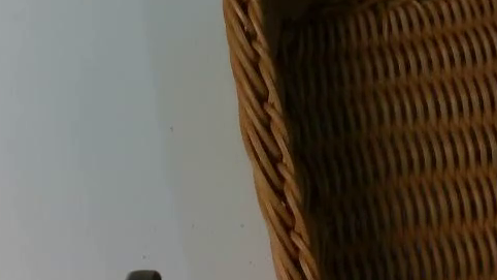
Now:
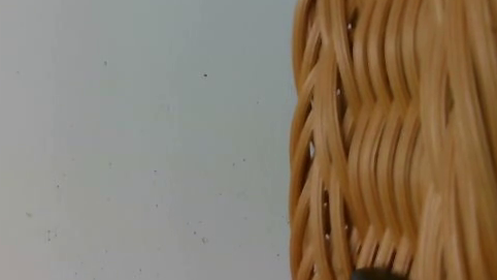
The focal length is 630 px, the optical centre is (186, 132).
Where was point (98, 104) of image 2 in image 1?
[181, 168]
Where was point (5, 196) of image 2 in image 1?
[106, 273]
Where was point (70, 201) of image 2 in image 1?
[170, 269]
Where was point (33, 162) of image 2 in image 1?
[128, 236]
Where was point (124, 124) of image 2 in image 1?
[210, 183]
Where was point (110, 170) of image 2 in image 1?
[205, 232]
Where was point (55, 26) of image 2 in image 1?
[128, 102]
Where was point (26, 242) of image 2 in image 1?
out of view
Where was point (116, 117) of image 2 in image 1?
[201, 177]
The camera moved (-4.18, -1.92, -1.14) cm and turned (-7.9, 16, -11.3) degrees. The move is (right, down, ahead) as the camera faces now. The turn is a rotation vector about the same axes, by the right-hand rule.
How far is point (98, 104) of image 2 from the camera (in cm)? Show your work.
Same point in image 1: (181, 168)
Lens distortion: small
With the camera's turn undone = (181, 168) rotated by (7.9, -16, 11.3) degrees = (2, 61)
Shift in x = 2 − 98 = -96 px
Pixels from centre = 2 − 186 = -184 px
Depth = (focal length × move right − pixels from centre × move ahead) ÷ shift = (630 × (-4.18) − (-184) × (-1.14)) ÷ (-96) = (-2633.4 − 209.76) ÷ (-96) = -2843.16 ÷ (-96) = 29.6 cm
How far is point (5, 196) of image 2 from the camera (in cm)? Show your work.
Same point in image 1: (106, 273)
Lens distortion: small
With the camera's turn undone = (106, 273) rotated by (7.9, -16, 11.3) degrees = (-100, 154)
Shift in x = -100 − 5 = -105 px
Pixels from centre = -100 − 186 = -286 px
Depth = (focal length × move right − pixels from centre × move ahead) ÷ shift = (630 × (-4.18) − (-286) × (-1.14)) ÷ (-105) = (-2633.4 − 326.04) ÷ (-105) = -2959.44 ÷ (-105) = 28.2 cm
